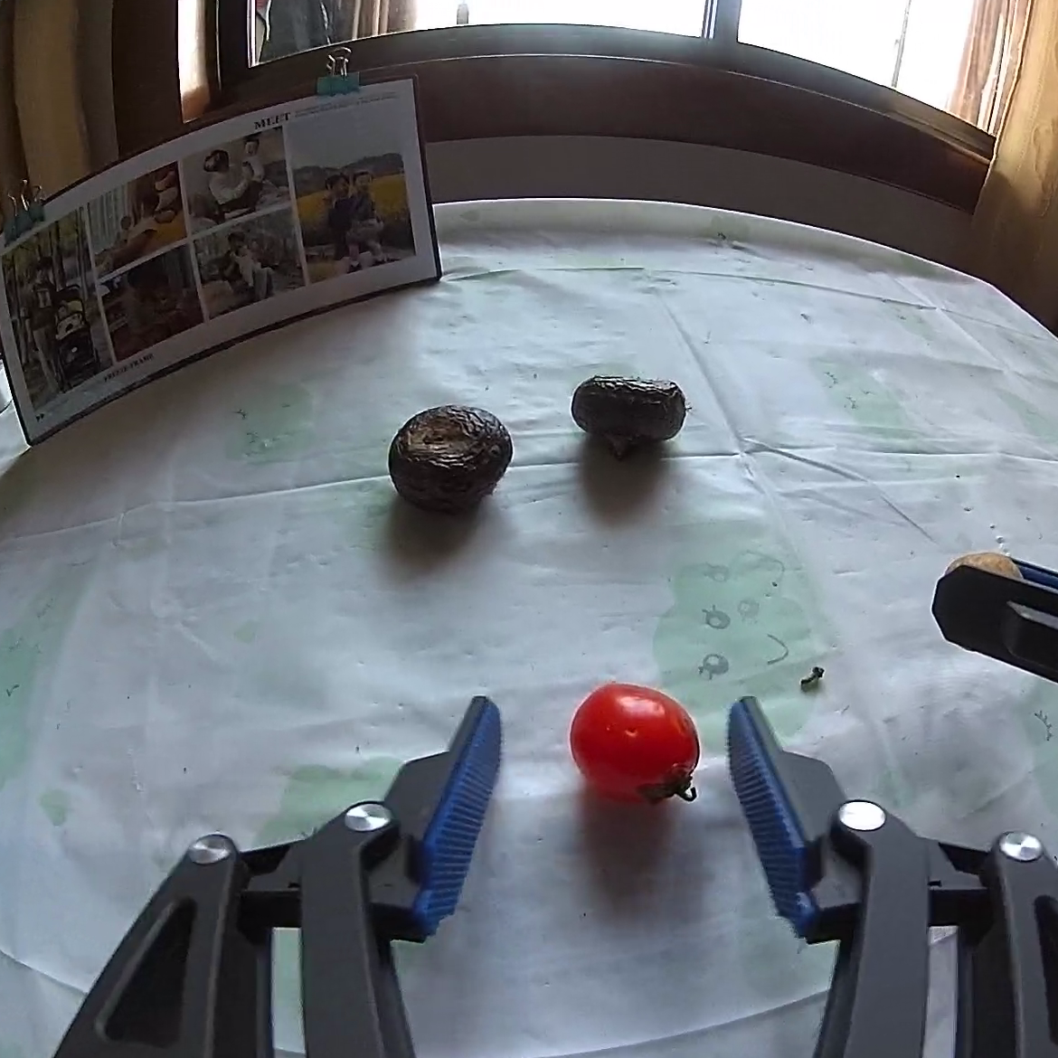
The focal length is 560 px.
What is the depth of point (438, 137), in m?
0.493
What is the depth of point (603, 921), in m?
0.100
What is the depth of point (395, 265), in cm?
27.9
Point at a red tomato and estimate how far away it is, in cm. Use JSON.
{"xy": [633, 740], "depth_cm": 10.5}
